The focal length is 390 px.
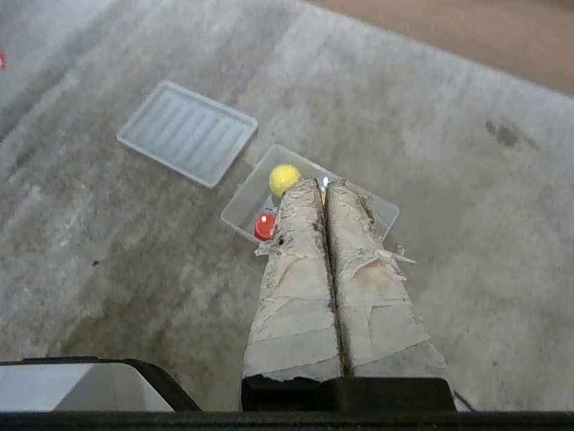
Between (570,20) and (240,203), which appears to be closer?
(240,203)

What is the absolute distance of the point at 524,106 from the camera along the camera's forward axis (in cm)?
79.8

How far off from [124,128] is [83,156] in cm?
10.7

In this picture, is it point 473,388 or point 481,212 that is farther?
point 481,212

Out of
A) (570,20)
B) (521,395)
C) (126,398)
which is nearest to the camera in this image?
(126,398)

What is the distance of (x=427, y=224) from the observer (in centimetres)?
71.7

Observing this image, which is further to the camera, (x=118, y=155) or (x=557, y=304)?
(x=118, y=155)

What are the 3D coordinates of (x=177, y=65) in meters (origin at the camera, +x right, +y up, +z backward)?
(-0.266, 0.361, -0.928)

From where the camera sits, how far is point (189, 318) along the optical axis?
69.0cm

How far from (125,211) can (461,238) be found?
65.6 centimetres

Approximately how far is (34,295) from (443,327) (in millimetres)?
752

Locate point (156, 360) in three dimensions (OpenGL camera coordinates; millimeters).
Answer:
(-227, -252, -666)

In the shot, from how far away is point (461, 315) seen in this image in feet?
2.13

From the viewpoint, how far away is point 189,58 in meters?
0.93

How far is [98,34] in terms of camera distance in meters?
1.00

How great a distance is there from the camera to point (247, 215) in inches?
29.81

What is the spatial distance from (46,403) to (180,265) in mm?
337

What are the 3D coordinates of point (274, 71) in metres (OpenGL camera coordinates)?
(-0.030, 0.333, -0.894)

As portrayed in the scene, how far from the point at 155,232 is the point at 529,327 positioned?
0.69 m

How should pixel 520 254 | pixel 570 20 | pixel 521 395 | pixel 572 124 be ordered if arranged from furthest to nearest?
pixel 570 20 → pixel 572 124 → pixel 520 254 → pixel 521 395

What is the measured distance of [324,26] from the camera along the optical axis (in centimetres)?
93.7

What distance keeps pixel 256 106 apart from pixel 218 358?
530 millimetres

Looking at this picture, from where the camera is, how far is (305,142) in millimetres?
809
